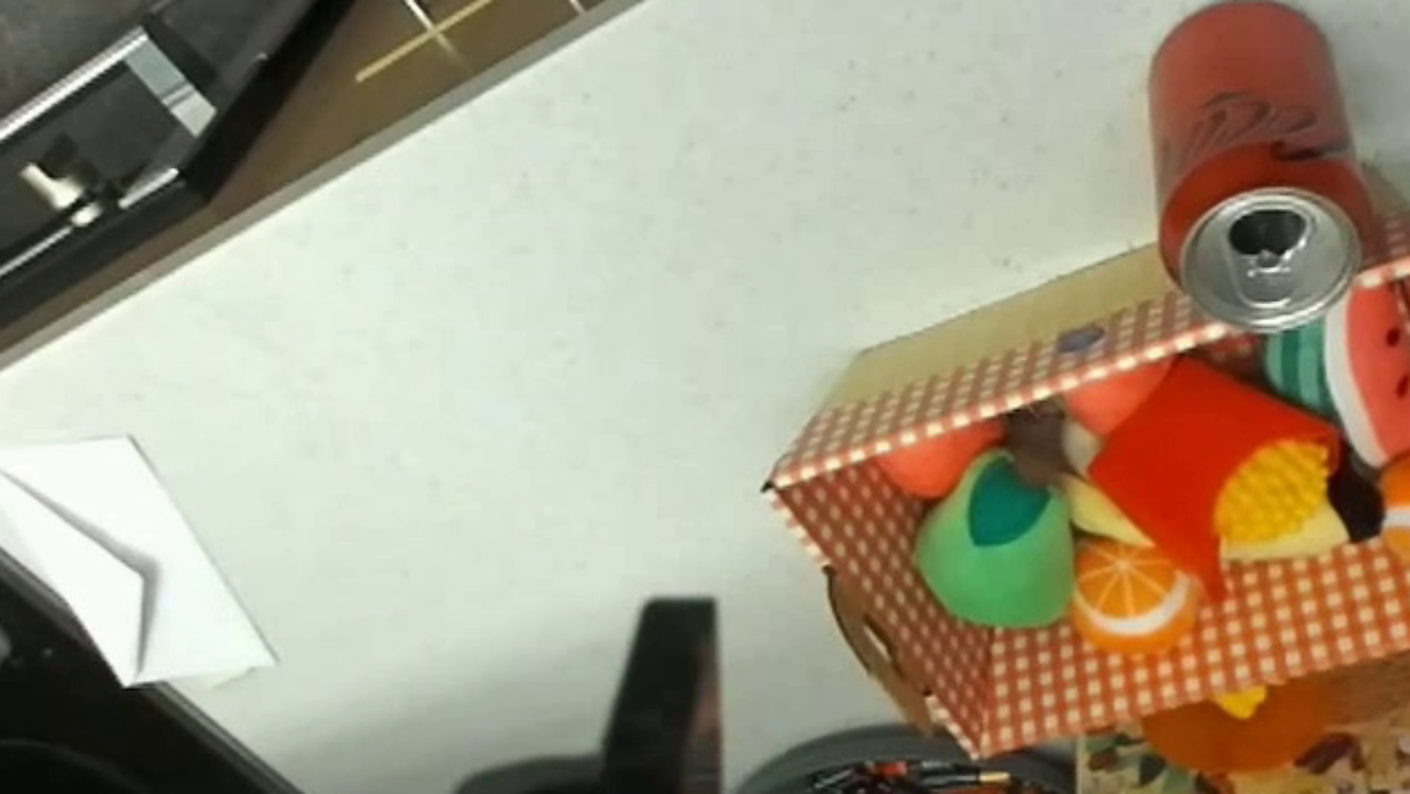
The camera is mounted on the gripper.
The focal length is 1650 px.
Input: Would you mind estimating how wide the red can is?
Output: 0.063 meters.
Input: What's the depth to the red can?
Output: 0.506 meters.
